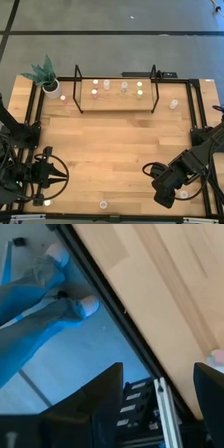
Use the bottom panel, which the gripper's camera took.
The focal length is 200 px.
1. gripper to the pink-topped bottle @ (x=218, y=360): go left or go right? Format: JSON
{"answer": "right"}
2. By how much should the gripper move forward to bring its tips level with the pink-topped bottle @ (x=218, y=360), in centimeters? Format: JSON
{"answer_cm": 15.0}
